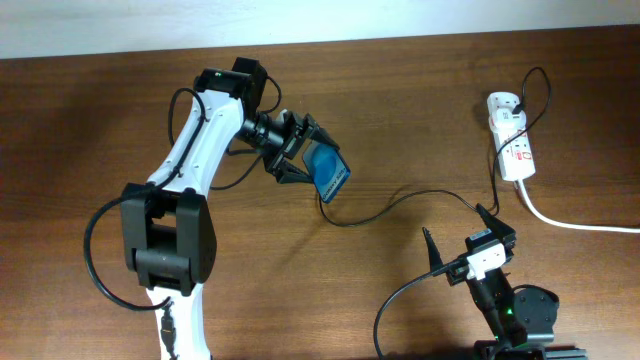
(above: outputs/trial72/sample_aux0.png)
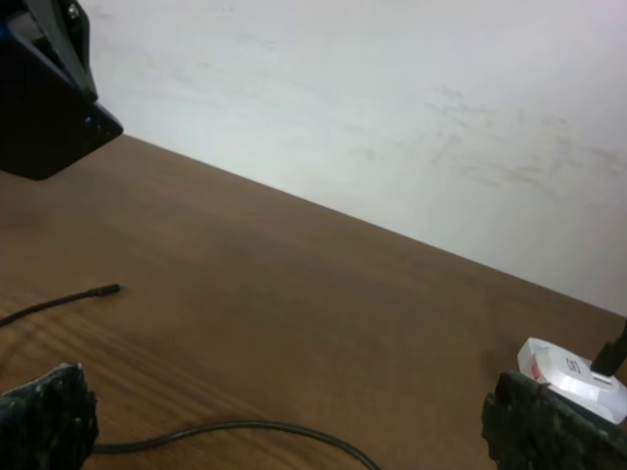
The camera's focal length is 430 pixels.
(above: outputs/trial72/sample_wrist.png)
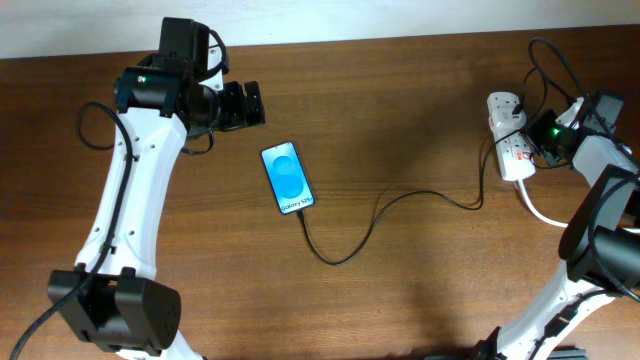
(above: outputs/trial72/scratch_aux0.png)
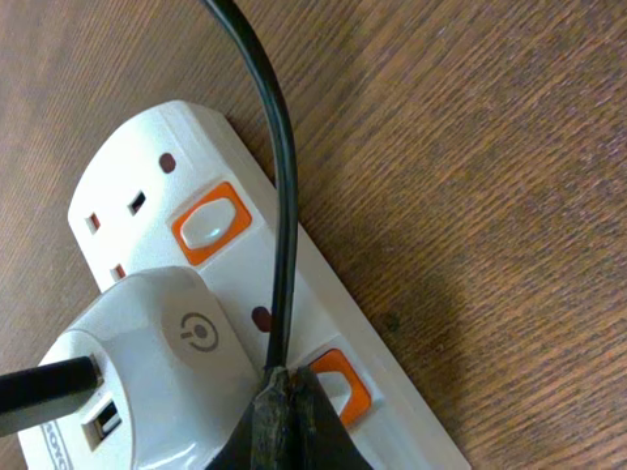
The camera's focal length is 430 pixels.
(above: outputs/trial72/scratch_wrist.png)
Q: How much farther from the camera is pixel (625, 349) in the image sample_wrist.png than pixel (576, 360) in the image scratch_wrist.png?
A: 0.245 metres.
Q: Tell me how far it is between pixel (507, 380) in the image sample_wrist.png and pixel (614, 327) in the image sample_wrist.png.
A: 0.594 metres.
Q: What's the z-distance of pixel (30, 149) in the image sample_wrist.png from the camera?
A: 0.252 metres.
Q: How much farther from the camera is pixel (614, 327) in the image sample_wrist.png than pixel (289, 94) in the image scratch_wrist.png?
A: 0.429 metres.
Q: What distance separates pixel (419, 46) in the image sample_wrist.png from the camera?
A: 0.542 metres.
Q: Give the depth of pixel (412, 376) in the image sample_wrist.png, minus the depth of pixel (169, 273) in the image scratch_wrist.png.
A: 0.278 metres.
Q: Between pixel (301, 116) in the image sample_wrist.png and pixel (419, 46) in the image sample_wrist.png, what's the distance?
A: 0.183 metres.
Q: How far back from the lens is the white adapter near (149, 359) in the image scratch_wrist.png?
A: 0.082 metres.
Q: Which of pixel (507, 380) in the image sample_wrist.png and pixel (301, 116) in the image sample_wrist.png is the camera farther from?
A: Pixel (301, 116) in the image sample_wrist.png.
